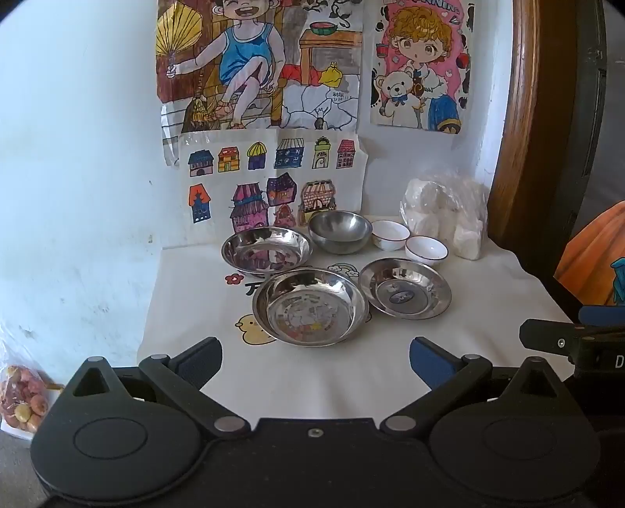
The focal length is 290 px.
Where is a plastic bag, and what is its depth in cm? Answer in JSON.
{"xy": [443, 207], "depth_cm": 57.5}
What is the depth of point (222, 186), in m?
0.540
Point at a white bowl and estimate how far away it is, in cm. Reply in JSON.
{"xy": [389, 235], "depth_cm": 63.9}
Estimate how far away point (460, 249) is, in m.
0.582
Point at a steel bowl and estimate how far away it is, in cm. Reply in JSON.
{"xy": [313, 307], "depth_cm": 45.0}
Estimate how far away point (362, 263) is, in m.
0.570
